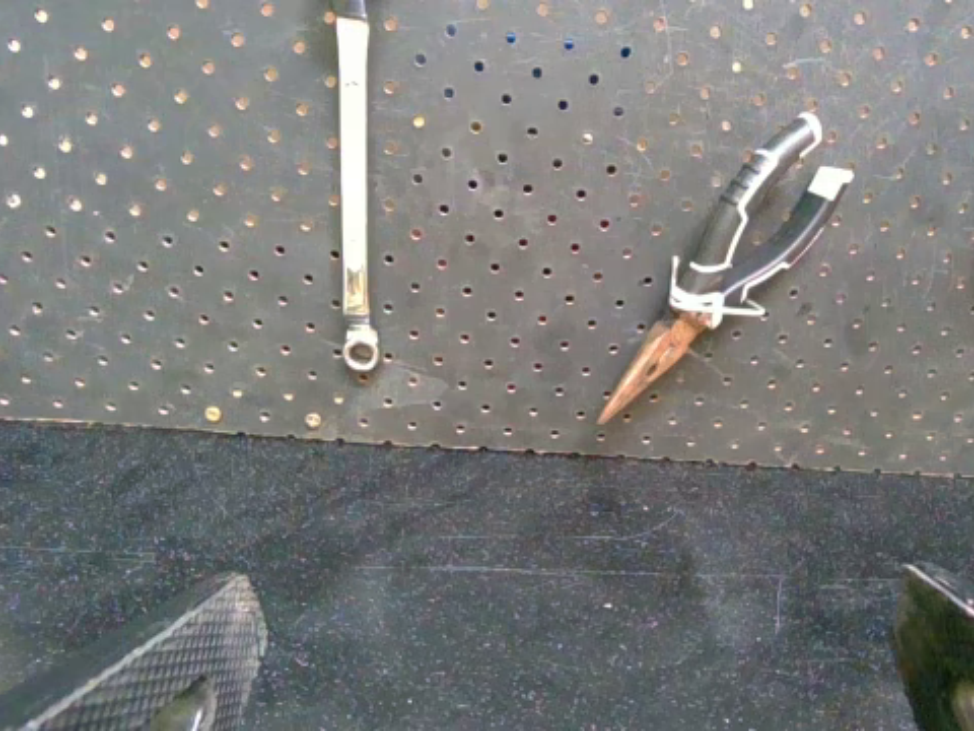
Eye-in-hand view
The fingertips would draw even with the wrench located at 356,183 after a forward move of 24.1 centimeters.
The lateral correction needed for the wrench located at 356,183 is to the left.
